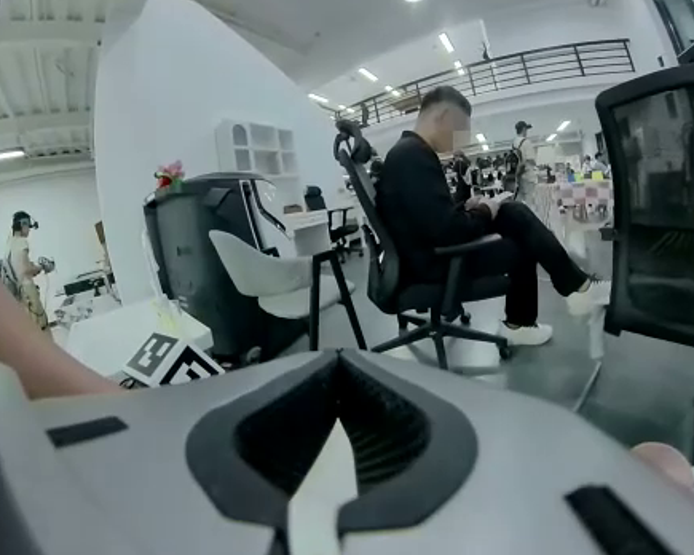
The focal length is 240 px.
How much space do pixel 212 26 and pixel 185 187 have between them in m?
2.843

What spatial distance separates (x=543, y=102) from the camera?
3321mm

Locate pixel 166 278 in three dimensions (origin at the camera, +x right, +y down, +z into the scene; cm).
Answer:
(-110.4, 4.1, 128.5)

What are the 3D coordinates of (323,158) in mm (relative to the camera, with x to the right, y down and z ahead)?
(-391, -1930, 3595)

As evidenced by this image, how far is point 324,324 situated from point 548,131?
240.22 inches

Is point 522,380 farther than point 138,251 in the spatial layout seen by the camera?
No

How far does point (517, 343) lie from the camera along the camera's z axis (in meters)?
1.071

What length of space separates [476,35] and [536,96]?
222.1cm

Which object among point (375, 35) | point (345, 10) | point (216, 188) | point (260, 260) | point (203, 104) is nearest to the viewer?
point (260, 260)

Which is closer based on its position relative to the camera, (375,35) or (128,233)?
(128,233)

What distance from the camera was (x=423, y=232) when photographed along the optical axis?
0.783 m

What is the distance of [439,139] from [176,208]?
1.250m

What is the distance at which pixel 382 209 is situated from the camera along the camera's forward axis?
85.5cm

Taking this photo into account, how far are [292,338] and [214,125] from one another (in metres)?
2.353

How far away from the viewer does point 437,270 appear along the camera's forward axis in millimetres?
847

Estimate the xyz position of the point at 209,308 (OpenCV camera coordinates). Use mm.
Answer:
(-678, 172, 1114)

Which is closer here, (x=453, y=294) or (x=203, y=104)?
(x=453, y=294)

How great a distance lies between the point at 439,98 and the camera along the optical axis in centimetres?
72.7

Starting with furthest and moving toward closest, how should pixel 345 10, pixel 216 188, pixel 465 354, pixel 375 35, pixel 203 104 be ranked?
pixel 375 35
pixel 345 10
pixel 203 104
pixel 465 354
pixel 216 188

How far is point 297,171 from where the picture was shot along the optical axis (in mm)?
2975

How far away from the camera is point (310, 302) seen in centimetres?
90.0

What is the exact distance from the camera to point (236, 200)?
1.147m

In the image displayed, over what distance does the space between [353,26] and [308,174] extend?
473.7 centimetres
